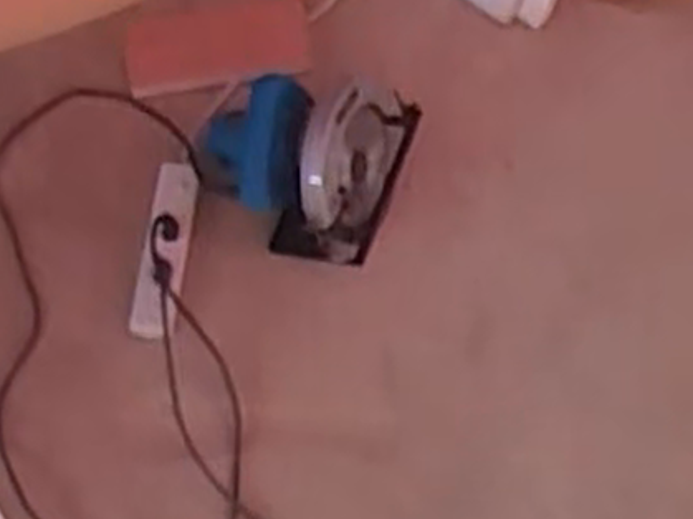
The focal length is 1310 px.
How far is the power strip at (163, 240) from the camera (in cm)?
161.6
